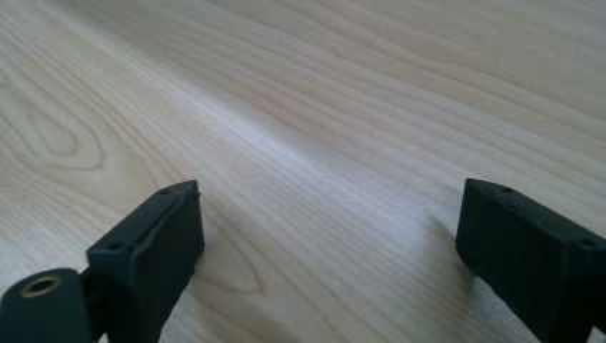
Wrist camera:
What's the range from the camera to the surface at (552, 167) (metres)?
About 0.118 metres from the camera.
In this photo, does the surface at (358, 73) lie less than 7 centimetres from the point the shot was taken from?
No.
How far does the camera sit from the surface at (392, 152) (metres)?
It's about 0.121 metres away.
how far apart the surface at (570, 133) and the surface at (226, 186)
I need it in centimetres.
Roughly 14.0 centimetres.
